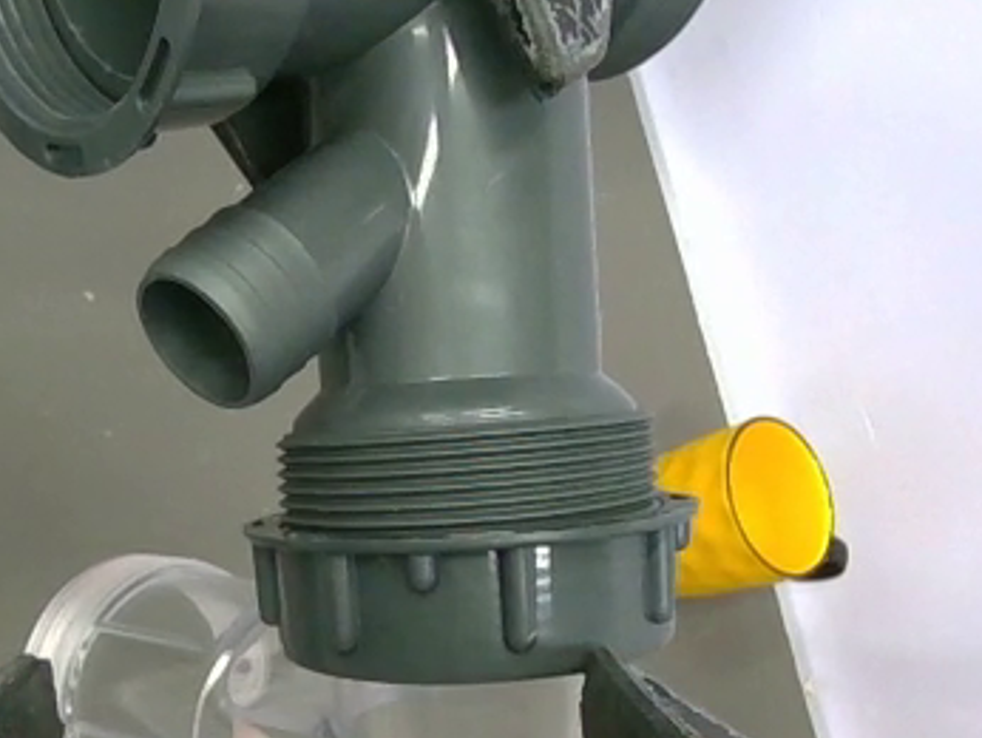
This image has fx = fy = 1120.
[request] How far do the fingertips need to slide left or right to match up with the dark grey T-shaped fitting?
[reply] Right 0.008 meters.
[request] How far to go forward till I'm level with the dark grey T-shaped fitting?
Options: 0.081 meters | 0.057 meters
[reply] 0.057 meters
